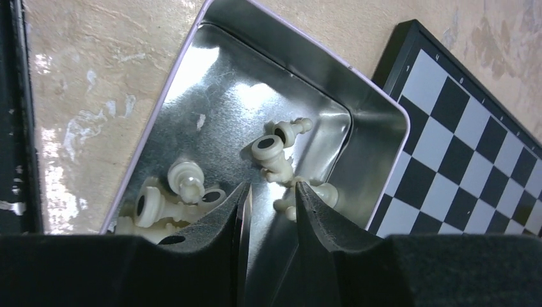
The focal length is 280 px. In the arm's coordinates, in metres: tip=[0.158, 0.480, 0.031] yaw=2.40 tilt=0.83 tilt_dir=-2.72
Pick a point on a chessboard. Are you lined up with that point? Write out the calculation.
Chessboard: at (463, 188)
Where the gripper would land if lowered straight down: (262, 179)
Error right in the image ≈ 0.170 m
Error up in the image ≈ -0.022 m
Image right, in the arm's axes = (cos(yaw), sin(yaw)) = (cos(2.40), sin(2.40)) = (-0.737, 0.675)
Image up, in the arm's axes = (-sin(yaw), cos(yaw)) = (-0.675, -0.737)
Move = error right × image right + error up × image up = 0.170 × (-0.737, 0.675) + (-0.022) × (-0.675, -0.737) = (-0.110, 0.131) m
Target = tip + move = (0.158, 0.480) + (-0.110, 0.131) = (0.048, 0.611) m
Length of the move = √((-0.110)² + 0.131²) = 0.171 m
Lined up (within 0.02 m)? 0.171 ≥ 0.02, so no
